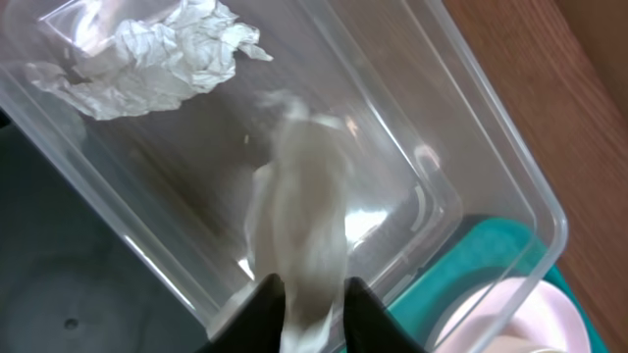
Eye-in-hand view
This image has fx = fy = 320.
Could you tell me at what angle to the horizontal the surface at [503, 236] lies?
About 1°.

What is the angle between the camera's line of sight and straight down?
About 15°.

